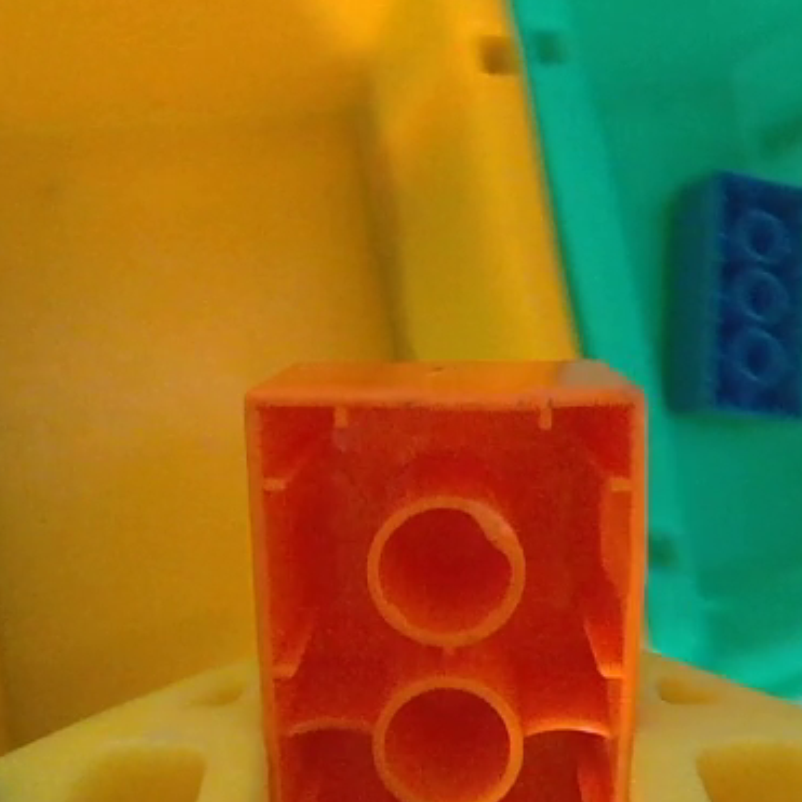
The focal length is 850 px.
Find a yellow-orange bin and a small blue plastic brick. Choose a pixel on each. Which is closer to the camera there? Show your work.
Yellow-orange bin: pixel (124, 139), depth ≈ 19.6 cm
Small blue plastic brick: pixel (740, 230), depth ≈ 22.1 cm
Comparison: 19.6 < 22.1
Answer: yellow-orange bin
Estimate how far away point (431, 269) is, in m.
0.177
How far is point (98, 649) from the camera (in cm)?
18.4
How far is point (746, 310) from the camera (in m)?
0.219
